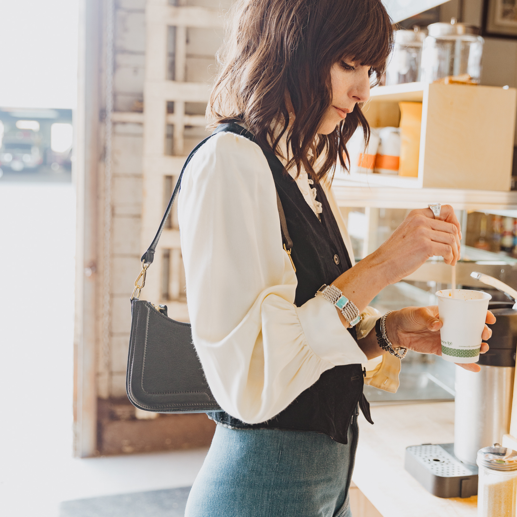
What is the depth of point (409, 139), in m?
1.742
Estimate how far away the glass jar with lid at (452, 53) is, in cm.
179.1
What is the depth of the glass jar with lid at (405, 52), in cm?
198.2
